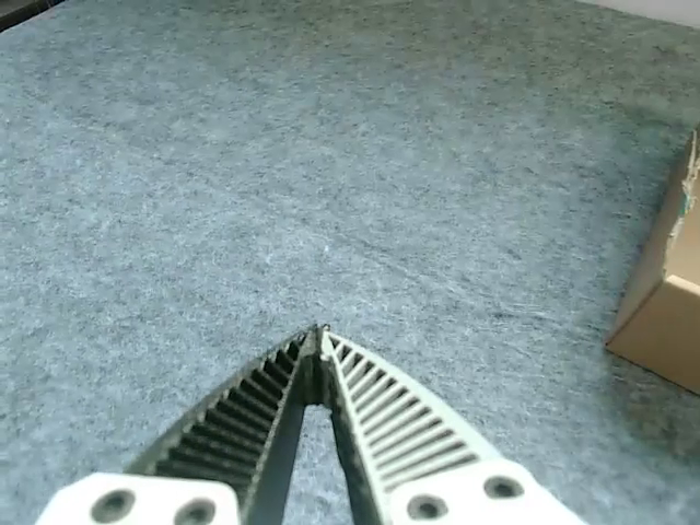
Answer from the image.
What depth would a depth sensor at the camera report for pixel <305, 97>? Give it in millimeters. 318
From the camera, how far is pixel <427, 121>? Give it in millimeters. 300
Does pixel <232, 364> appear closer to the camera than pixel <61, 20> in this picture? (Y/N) Y.
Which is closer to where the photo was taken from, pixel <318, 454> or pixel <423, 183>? pixel <318, 454>
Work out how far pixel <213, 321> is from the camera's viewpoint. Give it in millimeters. 217
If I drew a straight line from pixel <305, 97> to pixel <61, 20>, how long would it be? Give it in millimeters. 231
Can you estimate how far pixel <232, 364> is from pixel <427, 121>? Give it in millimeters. 186
